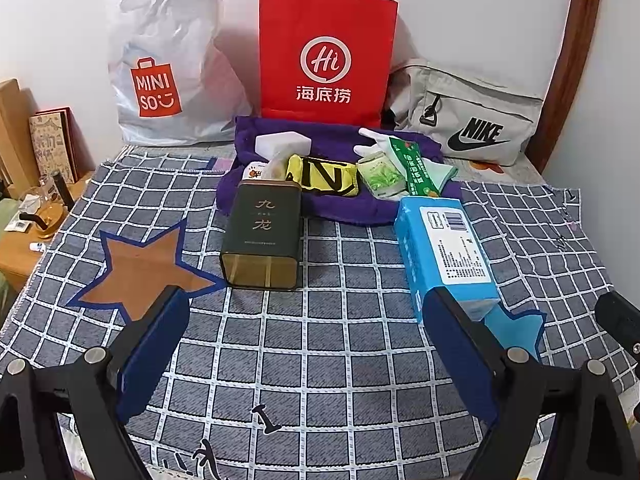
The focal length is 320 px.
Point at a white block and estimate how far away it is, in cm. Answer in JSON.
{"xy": [283, 144], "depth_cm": 48.6}
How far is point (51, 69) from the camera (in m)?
0.568
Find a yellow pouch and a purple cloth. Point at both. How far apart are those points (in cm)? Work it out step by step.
Yellow pouch: pixel (322, 175), depth ~ 46.6 cm
Purple cloth: pixel (347, 206), depth ~ 40.9 cm
Difference across the image ~ 5.4 cm
Depth difference = 46.6 - 40.9 = 5.7 cm
Total distance = sqrt(difference across the image**2 + depth difference**2) = sqrt(5.4**2 + 5.7**2) = 7.9 cm
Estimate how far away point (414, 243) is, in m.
0.338
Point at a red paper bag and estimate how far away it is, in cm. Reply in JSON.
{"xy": [326, 52], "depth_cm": 48.6}
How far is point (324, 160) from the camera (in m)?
0.490
